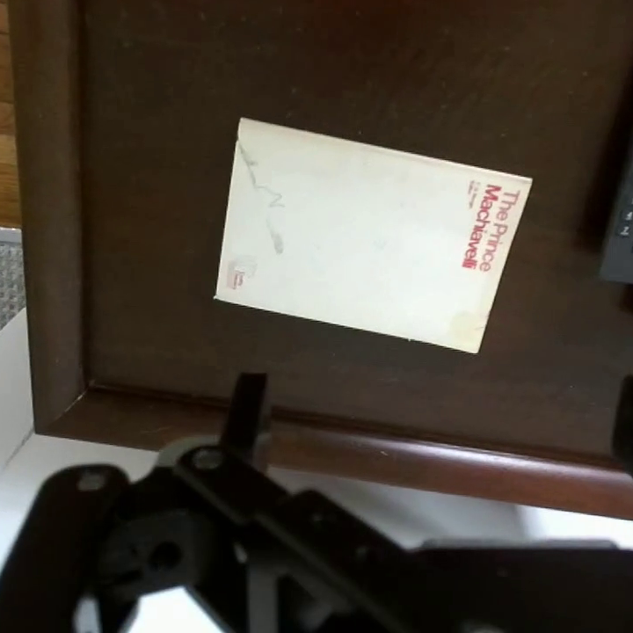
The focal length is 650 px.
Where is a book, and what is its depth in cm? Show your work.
Position in the image: (373, 236)
Opposite edges: (226, 208), (503, 267)
Apparent size = √((503 - 226)² + (267 - 208)²) = 283 px
Real size ≈ 19.0 cm
Depth = focal length · real size / apparent size = 650 · 19.0 / 283 = 43.6 cm
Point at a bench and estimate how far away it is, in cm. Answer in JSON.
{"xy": [147, 221], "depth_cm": 43.6}
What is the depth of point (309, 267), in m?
0.45
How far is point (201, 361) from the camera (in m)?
0.48
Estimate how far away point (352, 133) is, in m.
0.40
